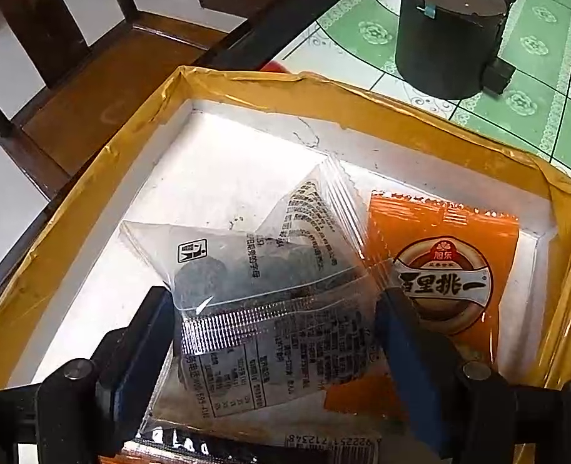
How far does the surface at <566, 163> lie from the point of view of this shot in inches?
6.6 in
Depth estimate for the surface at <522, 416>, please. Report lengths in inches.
2.6 in
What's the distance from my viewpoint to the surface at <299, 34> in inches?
8.2 in
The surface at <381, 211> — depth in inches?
6.2 in
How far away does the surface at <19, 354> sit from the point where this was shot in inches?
5.0 in
